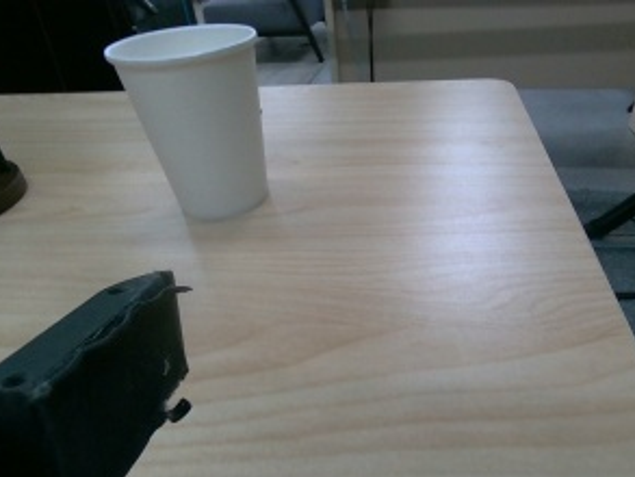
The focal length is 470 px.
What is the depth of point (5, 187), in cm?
29.7
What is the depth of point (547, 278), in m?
0.212
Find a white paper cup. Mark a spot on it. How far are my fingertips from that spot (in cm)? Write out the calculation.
Where the fingertips would meet: pixel (410, 287), depth ≈ 11.2 cm
White paper cup: pixel (185, 66), depth ≈ 21.2 cm
Forward = object depth - fingertip depth = 21.2 - 11.2 = 10.0 cm
Right of the fingertips ≈ -9.4 cm
Down from the fingertips ≈ -9.4 cm
Total distance = sqrt(forward^2 + right^2 + down^2) = sqrt(10.0^2 + (-9.4)^2 + (-9.4)^2) = 16.6 cm
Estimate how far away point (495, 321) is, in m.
0.192
